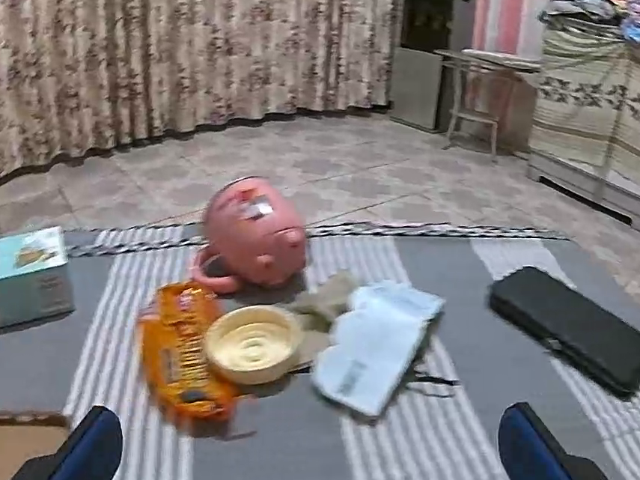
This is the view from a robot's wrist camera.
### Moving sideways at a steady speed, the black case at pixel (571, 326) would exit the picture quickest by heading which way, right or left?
right

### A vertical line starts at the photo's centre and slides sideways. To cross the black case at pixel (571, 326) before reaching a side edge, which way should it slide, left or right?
right

